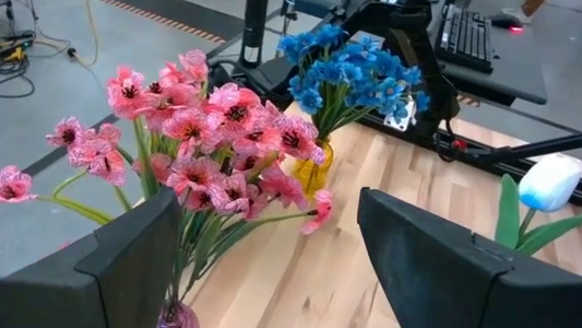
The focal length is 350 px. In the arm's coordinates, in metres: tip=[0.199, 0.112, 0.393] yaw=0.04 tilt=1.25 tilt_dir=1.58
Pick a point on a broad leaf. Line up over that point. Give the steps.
Broad leaf: at (510, 214)
Where the gripper would land: below the picture
Offset right in the picture ≈ 0.235 m
Offset up in the picture ≈ 0.122 m
Picture right, in the arm's axes = (cos(yaw), sin(yaw)) = (cos(0.04), sin(0.04)) = (0.999, 0.040)
Picture up, in the arm's axes = (-sin(yaw), cos(yaw)) = (-0.040, 0.999)
Move = offset right × picture right + offset up × picture up = 0.235 × (0.999, 0.040) + 0.122 × (-0.040, 0.999) = (0.230, 0.131) m
New position = tip + move = (0.199, 0.112) + (0.230, 0.131) = (0.429, 0.243) m
Distance to move = √(0.230² + 0.131²) = 0.265 m
Already lined up (within 0.02 m)? 0.265 ≥ 0.02, so no
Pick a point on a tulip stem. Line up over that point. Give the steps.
Tulip stem: at (532, 210)
Where the gripper would land: below the picture
Offset right in the picture ≈ 0.246 m
Offset up in the picture ≈ 0.118 m
Picture right, in the arm's axes = (cos(yaw), sin(yaw)) = (cos(0.04), sin(0.04)) = (0.999, 0.040)
Picture up, in the arm's axes = (-sin(yaw), cos(yaw)) = (-0.040, 0.999)
Move = offset right × picture right + offset up × picture up = 0.246 × (0.999, 0.040) + 0.118 × (-0.040, 0.999) = (0.241, 0.128) m
New position = tip + move = (0.199, 0.112) + (0.241, 0.128) = (0.440, 0.240) m
Distance to move = √(0.241² + 0.128²) = 0.273 m
Already lined up (within 0.02 m)? 0.273 ≥ 0.02, so no
